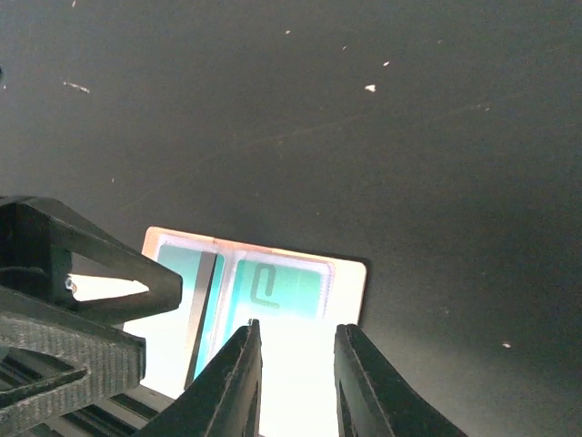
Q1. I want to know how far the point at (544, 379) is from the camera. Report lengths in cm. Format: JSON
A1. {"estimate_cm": 16.1}

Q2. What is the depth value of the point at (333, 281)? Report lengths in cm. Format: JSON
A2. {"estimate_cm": 19.9}

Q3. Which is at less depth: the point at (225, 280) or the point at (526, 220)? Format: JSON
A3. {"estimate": "point at (526, 220)"}

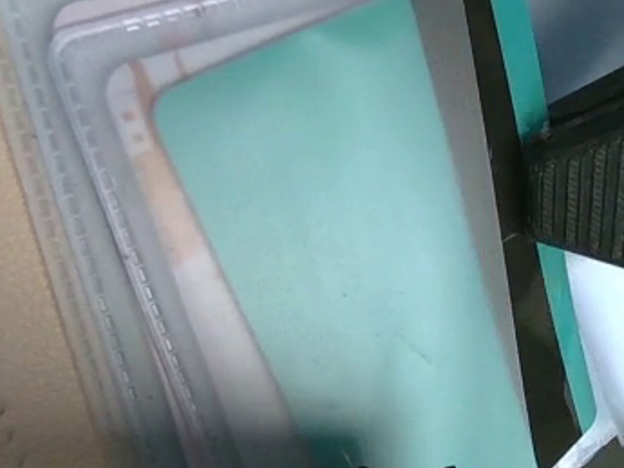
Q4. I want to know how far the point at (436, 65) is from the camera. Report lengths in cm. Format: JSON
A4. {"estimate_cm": 9.9}

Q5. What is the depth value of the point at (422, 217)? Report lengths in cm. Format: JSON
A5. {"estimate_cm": 10.0}

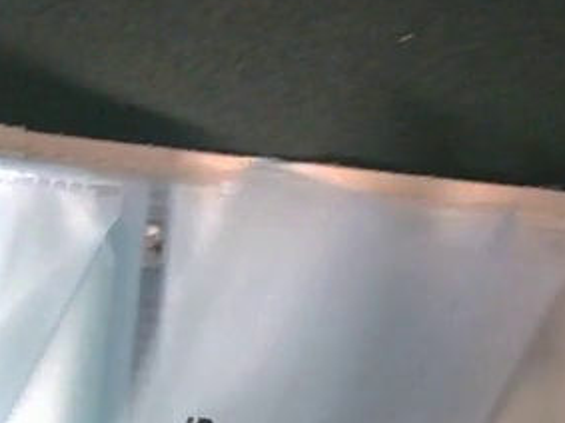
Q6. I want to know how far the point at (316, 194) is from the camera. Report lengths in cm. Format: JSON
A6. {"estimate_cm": 11.9}

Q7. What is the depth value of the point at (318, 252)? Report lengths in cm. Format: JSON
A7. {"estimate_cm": 11.8}

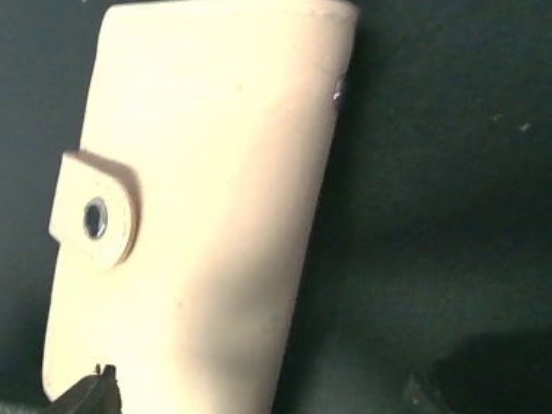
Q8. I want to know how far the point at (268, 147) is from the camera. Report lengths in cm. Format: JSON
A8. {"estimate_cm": 10.6}

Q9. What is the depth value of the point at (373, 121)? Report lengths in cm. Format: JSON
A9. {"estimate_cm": 11.1}

